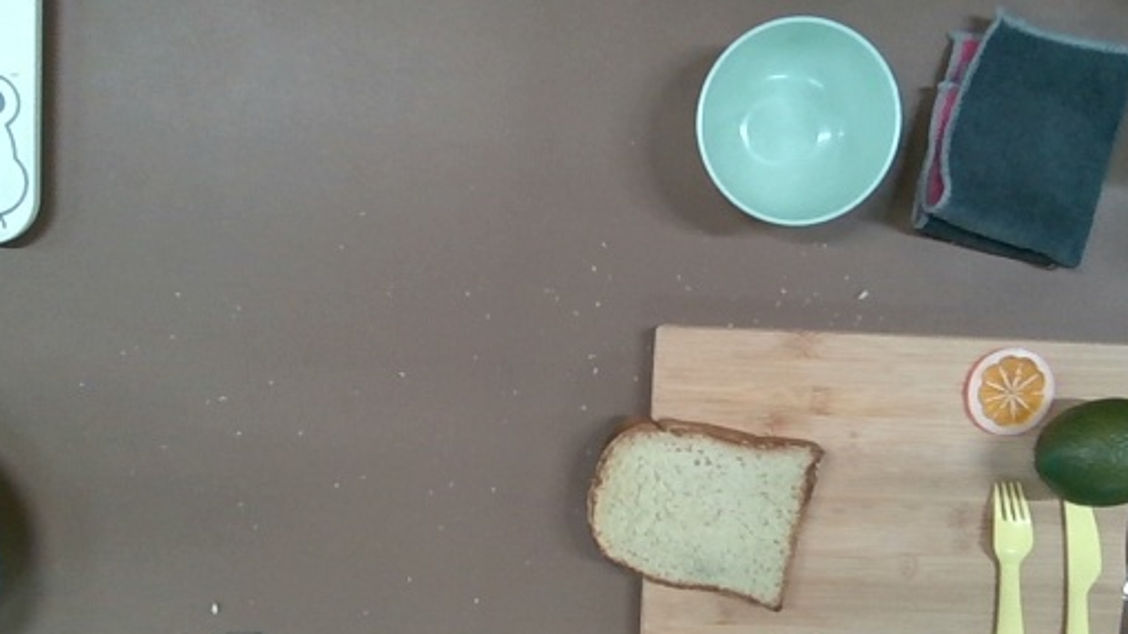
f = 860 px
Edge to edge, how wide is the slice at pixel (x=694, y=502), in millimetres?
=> 139 millimetres.
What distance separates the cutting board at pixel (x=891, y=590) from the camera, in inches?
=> 23.0 inches.
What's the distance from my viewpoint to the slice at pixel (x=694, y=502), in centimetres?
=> 56.1 centimetres.
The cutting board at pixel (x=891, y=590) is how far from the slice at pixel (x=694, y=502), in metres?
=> 0.155 metres.
